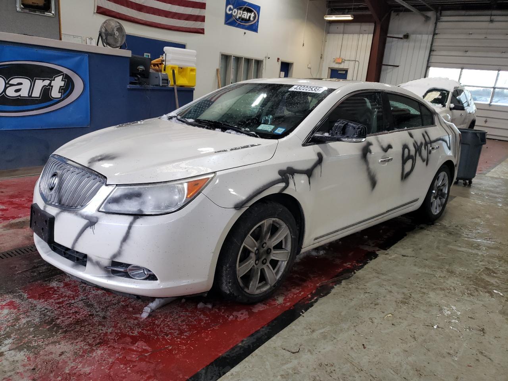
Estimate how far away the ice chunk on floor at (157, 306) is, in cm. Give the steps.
Edge pixels: (141, 319), (175, 297)
True size ≈ 24.4 cm
Apparent size = √((175 - 141)² + (319 - 297)²) = 40 px
Focal length ≈ 390 px
Depth = focal length × true size / apparent size = 390 × 24.4 / 40 = 237.9 cm
